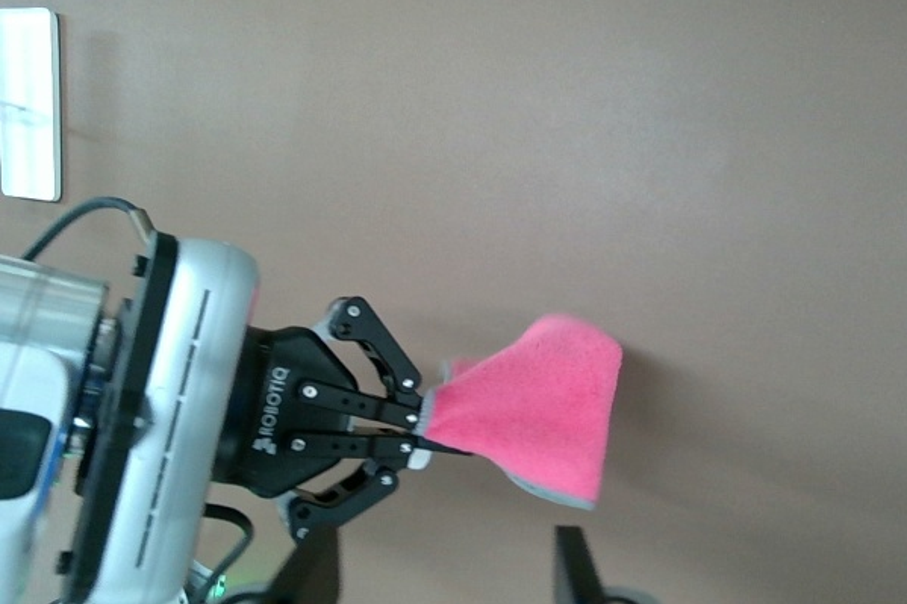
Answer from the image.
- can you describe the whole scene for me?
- a silver and white robot arm reaches in from the left, with a pink cloth pinched in its black gripper. behind it is a plain brownish surface, with a pale, shiny rectangular object in the top left corner. the dark tips of another gripper poke in along the bottom edge.
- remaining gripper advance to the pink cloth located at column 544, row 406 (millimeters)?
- approx. 182mm
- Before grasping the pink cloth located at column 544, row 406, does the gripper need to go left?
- no
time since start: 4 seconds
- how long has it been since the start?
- 4 seconds
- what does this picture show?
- a robot arm with a black gripper is holding a pink cloth with grey edging in front of a plain brownish surface.
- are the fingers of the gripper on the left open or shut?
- they're closed on the cloth.
